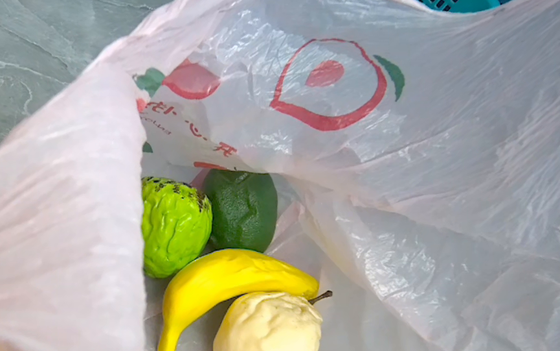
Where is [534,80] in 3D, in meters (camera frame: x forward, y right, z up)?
(0.242, 0.104, 0.035)

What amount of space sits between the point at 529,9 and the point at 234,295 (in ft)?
0.69

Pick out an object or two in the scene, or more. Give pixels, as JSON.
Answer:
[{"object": "plastic bag", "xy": [481, 152]}]

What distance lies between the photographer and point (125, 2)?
0.53m

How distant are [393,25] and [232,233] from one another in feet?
0.56

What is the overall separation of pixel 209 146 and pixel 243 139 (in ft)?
0.08

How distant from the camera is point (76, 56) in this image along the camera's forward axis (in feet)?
1.46

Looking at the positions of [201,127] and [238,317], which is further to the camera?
[238,317]

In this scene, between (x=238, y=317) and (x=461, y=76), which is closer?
(x=461, y=76)

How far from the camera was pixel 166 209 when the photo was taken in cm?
29.9

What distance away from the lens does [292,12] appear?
234 mm

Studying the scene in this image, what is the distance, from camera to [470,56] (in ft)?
0.81

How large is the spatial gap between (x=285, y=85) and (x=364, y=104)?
0.04 meters

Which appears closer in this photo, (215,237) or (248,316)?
(248,316)

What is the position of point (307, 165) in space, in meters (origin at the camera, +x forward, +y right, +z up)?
(0.292, 0.013, 0.005)

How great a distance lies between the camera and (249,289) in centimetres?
32.1

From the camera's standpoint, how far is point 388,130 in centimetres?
27.2

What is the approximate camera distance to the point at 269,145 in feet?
0.93
